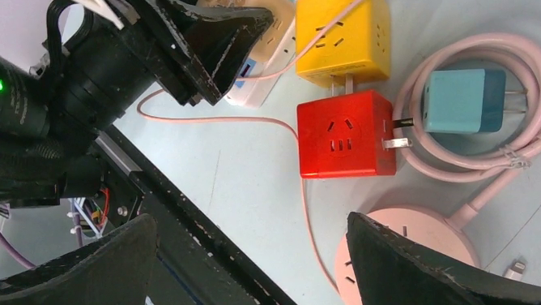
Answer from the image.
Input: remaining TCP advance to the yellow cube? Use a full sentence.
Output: For the fingertips to be even with the yellow cube, the arm must advance 14.3 cm.
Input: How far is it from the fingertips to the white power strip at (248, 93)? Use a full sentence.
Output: Measured at the fingertips, my distance to the white power strip at (248, 93) is 24.0 cm.
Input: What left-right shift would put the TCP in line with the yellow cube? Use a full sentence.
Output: Relative to the jaws, the side-to-side position of the yellow cube is 7.0 cm to the right.
